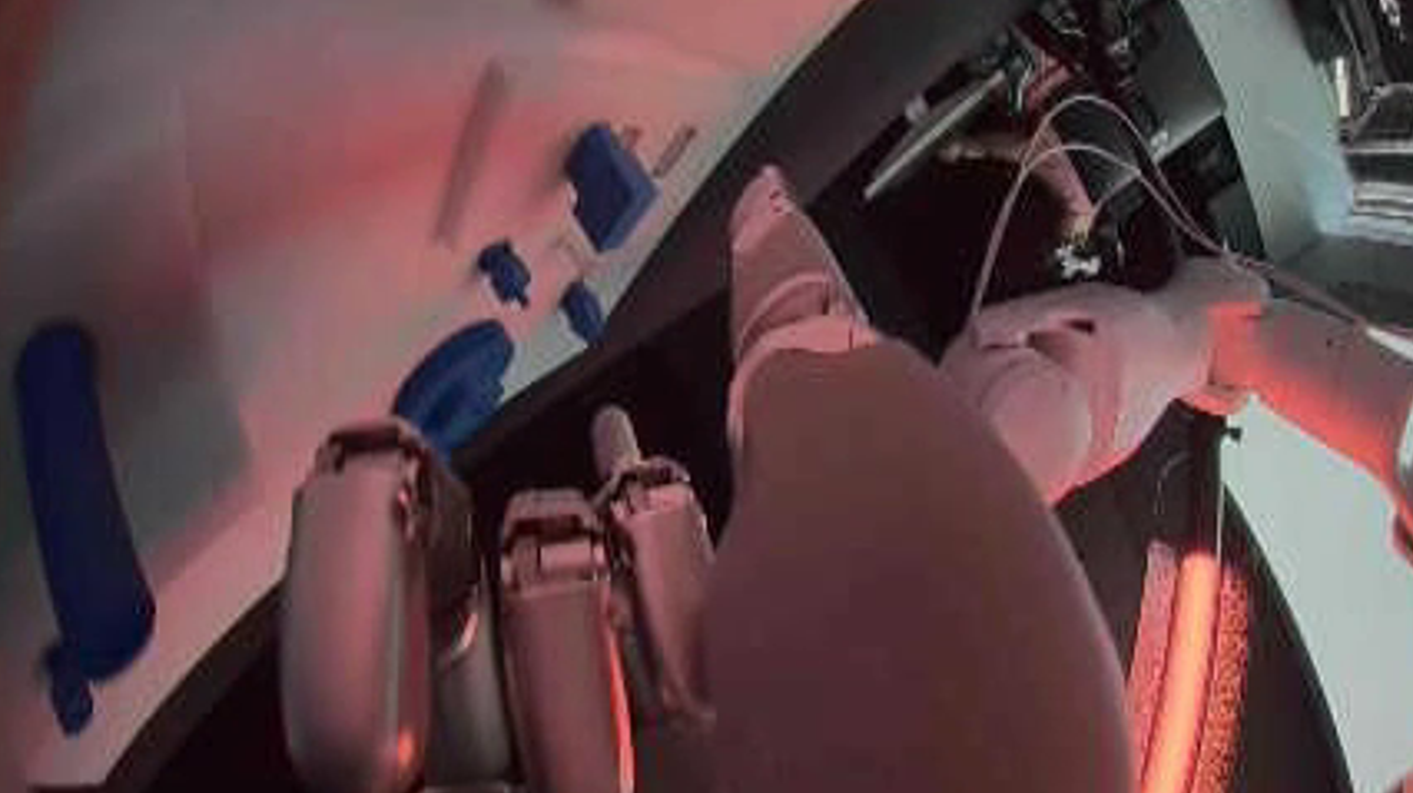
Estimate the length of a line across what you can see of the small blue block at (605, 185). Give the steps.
True span ≈ 2.3 cm
Edge pixels: (574, 213), (636, 158)
Span in pixels = √((636 - 574)² + (213 - 158)²) = 83 px
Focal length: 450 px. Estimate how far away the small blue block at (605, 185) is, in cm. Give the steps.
Distance = focal length · true span / span in pixels = 450 · 2.3 / 83 = 12.5 cm
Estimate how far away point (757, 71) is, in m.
0.17
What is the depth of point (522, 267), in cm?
14.2
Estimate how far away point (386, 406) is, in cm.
14.6
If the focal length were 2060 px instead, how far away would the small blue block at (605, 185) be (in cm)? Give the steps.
Distance = focal length · true span / span in pixels = 2060 · 2.3 / 83 = 57.1 cm
